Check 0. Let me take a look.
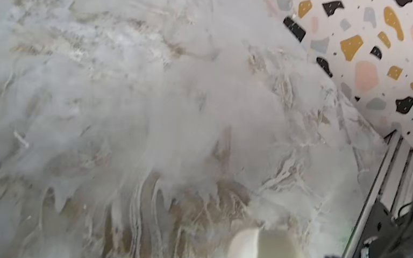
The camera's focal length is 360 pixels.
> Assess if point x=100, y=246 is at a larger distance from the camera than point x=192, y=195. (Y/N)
N
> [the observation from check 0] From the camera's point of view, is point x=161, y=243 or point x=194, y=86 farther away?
point x=194, y=86
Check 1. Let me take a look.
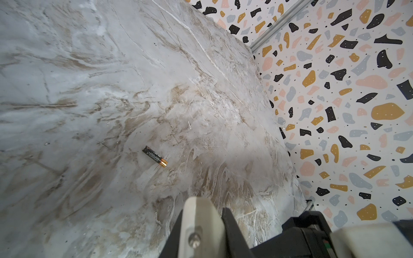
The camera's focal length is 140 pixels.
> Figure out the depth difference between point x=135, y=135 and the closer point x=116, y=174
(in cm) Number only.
3.2
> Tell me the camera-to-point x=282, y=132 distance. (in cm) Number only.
68.6
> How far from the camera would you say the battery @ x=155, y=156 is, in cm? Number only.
22.6
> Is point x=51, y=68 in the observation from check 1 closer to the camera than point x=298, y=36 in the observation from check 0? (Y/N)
Y
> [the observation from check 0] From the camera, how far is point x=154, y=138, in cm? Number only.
41.2
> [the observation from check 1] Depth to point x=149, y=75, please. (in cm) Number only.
27.8
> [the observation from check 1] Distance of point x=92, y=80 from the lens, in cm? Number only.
21.0
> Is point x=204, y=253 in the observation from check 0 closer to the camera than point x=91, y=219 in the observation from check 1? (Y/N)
N
